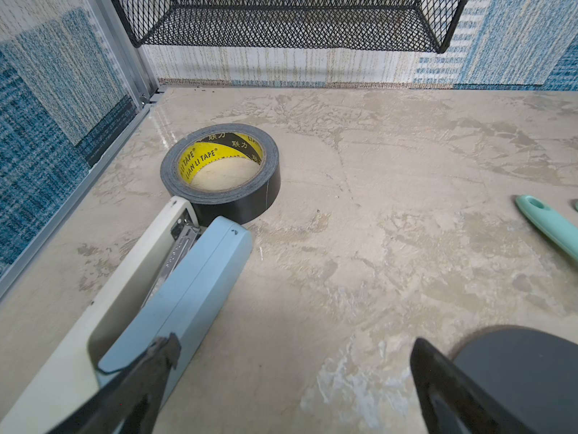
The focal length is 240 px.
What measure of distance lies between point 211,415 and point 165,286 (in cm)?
7.2

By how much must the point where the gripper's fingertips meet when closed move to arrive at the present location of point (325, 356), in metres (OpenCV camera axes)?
(0.021, 0.033, 0.057)

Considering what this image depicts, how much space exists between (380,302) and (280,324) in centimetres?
7.1

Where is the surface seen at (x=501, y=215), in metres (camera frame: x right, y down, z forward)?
(0.187, -0.001, 0.210)

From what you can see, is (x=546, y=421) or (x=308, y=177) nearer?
(x=546, y=421)

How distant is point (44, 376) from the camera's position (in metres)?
0.115

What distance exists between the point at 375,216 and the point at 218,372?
0.162 meters

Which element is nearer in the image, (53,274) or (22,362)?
(22,362)

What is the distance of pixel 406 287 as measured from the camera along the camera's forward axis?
176 mm

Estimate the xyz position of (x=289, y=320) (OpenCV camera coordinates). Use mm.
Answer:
(1, 65, 166)

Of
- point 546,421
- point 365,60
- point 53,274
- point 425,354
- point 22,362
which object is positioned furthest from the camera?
point 365,60

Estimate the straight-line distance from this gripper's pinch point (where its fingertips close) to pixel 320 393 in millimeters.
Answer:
68

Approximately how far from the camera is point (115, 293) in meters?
0.140

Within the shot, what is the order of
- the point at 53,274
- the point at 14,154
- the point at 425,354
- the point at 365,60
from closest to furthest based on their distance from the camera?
the point at 425,354 → the point at 53,274 → the point at 14,154 → the point at 365,60

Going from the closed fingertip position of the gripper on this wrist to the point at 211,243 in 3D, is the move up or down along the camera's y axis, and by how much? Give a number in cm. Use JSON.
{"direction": "up", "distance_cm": 3.2}

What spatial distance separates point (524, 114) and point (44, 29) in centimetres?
58.0

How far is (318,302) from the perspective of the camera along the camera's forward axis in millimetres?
172

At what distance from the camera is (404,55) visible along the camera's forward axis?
0.352 meters

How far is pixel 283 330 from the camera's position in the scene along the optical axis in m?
0.163

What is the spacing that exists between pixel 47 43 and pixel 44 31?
1.1 centimetres

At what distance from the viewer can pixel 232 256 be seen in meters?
0.161

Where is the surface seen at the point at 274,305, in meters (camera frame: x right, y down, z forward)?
(-0.010, 0.058, 0.173)

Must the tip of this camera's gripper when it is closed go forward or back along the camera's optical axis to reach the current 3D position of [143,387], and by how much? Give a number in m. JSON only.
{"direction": "back", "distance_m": 0.024}

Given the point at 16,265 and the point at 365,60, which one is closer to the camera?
the point at 16,265

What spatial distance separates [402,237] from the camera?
0.658ft

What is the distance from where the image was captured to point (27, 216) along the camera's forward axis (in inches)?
10.49

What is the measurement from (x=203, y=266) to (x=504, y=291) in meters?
0.209
